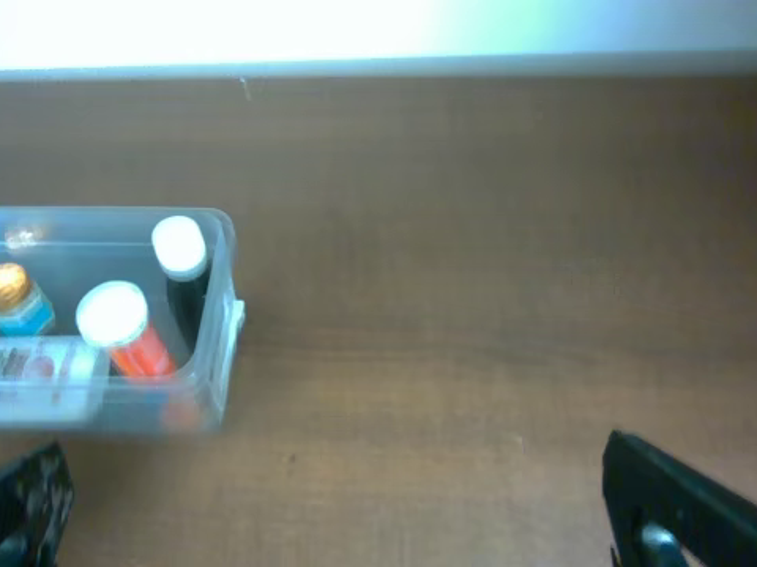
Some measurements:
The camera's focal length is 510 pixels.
Report the depth value at the dark white-capped bottle. Use a full sentence.
=> The distance between the lens and the dark white-capped bottle is 31.1 cm.
State the lateral offset of the container at pixel (79,249) with respect to the gripper tips. Use a full sentence.
=> For the fingers to line up with the container at pixel (79,249), the hand should shift 18.1 cm left.
What's the approach-axis offset to the container at pixel (79,249) from the fingertips? Use a full sentence.
=> Along the gripper's pointing direction, the container at pixel (79,249) lies ahead of the fingertips by 28.9 cm.
Determine the left-right offset of the dark white-capped bottle from the fingertips. Use a full sentence.
=> The side-to-side move that centers the gripper on the dark white-capped bottle is 8.4 cm left.
